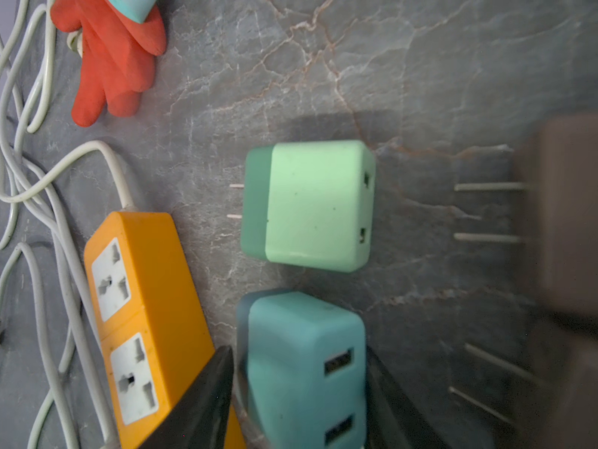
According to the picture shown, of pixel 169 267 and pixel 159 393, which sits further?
pixel 169 267

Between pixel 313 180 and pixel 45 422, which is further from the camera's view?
pixel 45 422

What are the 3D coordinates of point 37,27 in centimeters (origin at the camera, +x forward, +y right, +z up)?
(30.2, -33.0, 23.2)

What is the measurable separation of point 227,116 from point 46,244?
0.904 ft

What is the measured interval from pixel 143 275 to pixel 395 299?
119 millimetres

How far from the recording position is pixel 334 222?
8.1 centimetres

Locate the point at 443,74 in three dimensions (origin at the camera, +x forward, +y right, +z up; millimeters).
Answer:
(89, 51, 50)

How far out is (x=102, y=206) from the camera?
207mm

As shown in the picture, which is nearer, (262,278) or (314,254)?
(314,254)

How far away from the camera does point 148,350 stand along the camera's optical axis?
11.8 centimetres

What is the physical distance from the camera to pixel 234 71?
0.449ft

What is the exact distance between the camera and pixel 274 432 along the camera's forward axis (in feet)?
0.251

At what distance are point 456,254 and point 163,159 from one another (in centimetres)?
17.2

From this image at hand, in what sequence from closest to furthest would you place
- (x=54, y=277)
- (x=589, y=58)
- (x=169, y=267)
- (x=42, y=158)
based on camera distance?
1. (x=589, y=58)
2. (x=169, y=267)
3. (x=54, y=277)
4. (x=42, y=158)

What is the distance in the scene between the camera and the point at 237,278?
13.2 centimetres

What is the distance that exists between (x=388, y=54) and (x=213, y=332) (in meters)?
0.149

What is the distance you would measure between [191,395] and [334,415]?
0.133 feet

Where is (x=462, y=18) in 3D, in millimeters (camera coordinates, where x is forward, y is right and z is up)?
(86, 56, 67)

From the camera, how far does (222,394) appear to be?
0.259 feet

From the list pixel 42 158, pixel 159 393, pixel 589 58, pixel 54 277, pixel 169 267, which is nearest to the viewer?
pixel 589 58

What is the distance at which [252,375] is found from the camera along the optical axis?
0.087m

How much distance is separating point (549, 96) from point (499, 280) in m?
0.054

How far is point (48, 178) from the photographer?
0.242 metres
